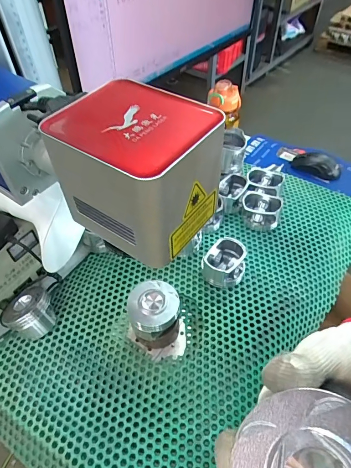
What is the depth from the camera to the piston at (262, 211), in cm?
69.0
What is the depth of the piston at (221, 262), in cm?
60.0
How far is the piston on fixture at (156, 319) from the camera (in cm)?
51.8
